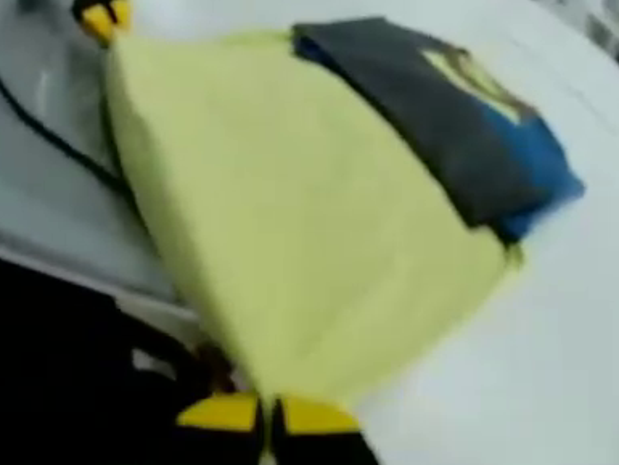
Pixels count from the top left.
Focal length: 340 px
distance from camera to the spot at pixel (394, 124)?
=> Its depth is about 26 cm.
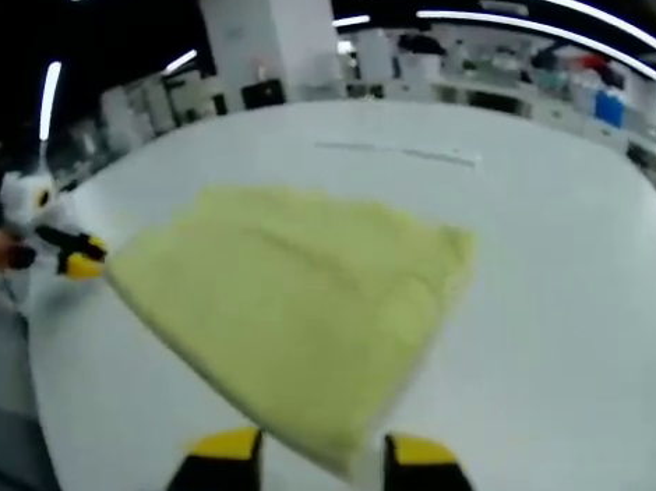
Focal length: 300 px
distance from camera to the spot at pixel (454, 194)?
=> Its depth is about 31 cm.
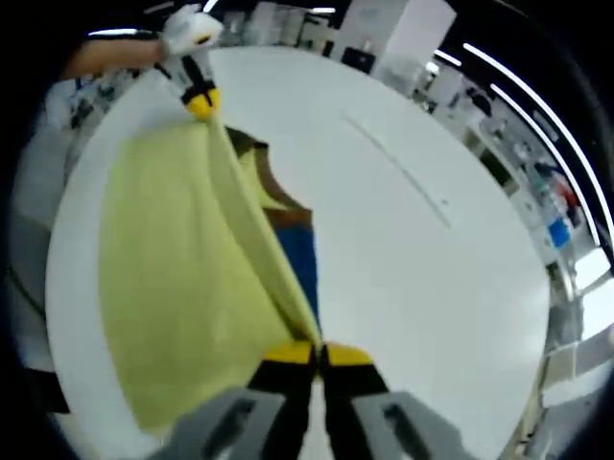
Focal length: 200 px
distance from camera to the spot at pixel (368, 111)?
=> Its depth is about 40 cm.
